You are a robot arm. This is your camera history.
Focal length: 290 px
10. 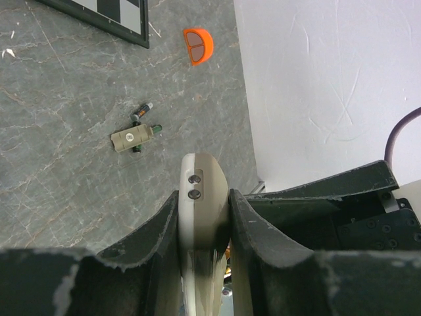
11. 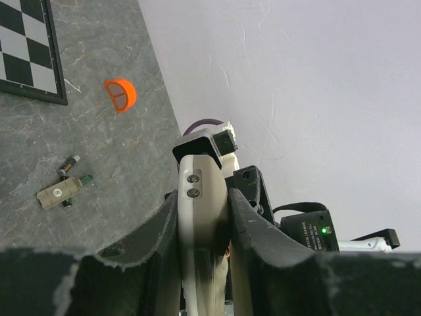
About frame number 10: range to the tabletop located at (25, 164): 265 millimetres
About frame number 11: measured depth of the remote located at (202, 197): 114 millimetres
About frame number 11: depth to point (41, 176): 369 millimetres
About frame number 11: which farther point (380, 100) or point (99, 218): point (380, 100)
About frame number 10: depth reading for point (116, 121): 366 millimetres
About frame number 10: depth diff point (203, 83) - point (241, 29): -187 millimetres
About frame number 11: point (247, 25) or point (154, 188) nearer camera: point (154, 188)
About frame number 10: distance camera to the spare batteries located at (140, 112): 394 millimetres
